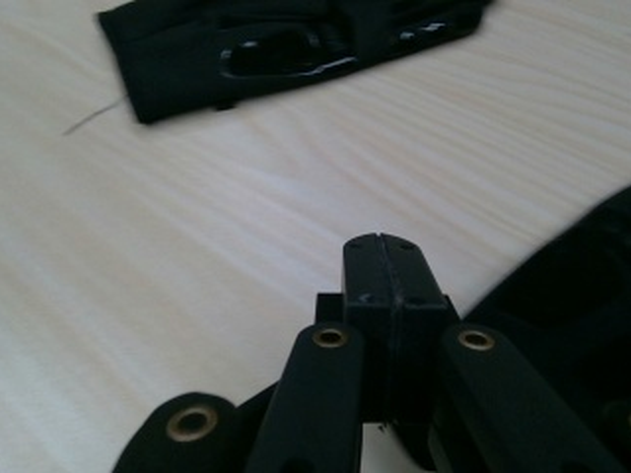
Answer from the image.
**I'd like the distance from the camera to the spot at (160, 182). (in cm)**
I'd say 19.0cm.

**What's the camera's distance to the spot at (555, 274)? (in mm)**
Depth: 148mm.

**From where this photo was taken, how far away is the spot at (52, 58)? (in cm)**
Somewhere near 23.6cm.

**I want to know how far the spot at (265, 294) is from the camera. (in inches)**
Roughly 6.4in from the viewpoint.

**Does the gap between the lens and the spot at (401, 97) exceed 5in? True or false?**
true

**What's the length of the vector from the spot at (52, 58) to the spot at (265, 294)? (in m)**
That's roughly 0.187m.

